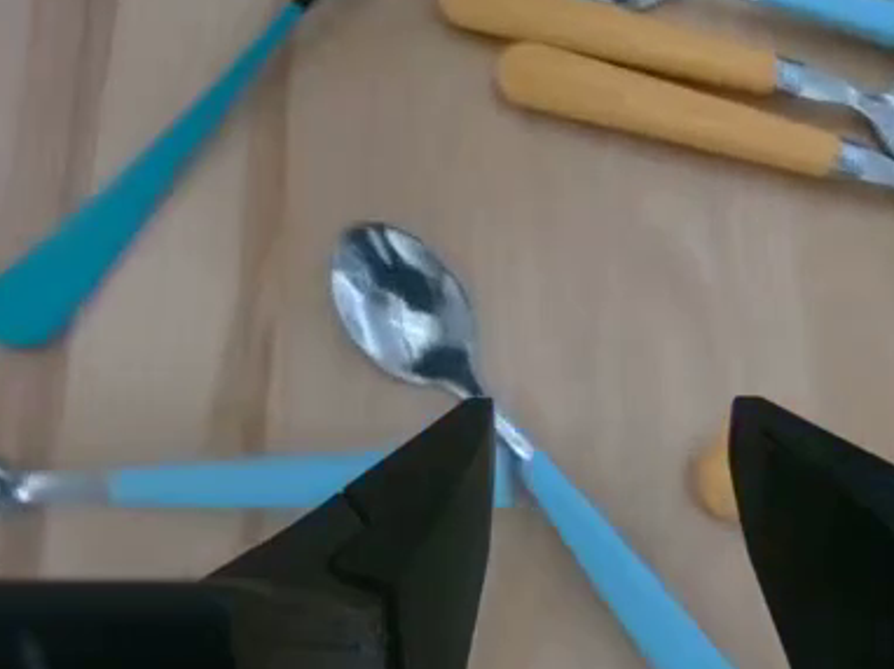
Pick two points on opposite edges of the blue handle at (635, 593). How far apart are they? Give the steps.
Real size ~ 1.3 cm
Edges: (614, 612), (656, 575)
Size in the image = sqrt((656 - 614)**2 + (612 - 575)**2) = 56 px
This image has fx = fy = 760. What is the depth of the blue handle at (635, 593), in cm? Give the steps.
Distance from the camera = focal length * real size / size in the image = 760 * 1.3 / 56 = 17.6 cm
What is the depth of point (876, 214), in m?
0.21
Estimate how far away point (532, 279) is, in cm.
19.7
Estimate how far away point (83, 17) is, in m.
0.20
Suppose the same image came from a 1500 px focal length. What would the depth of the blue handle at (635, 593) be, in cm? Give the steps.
Distance from the camera = focal length * real size / size in the image = 1500 * 1.3 / 56 = 34.8 cm
